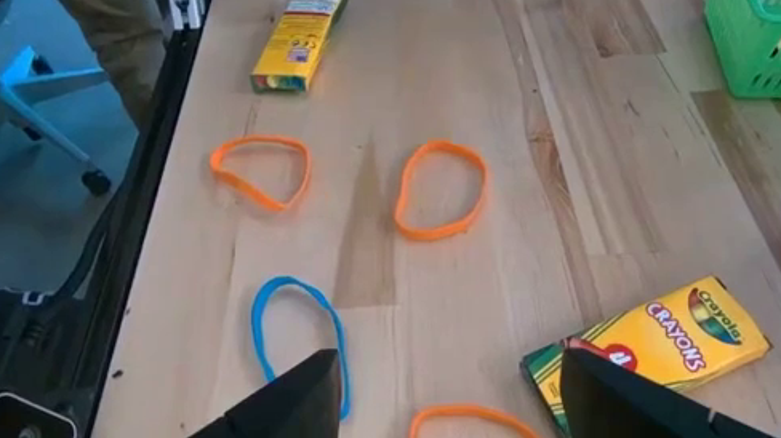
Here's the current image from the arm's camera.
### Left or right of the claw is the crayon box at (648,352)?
right

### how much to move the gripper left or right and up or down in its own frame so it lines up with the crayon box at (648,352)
87 mm to the right, 48 mm down

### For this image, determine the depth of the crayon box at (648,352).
212 mm

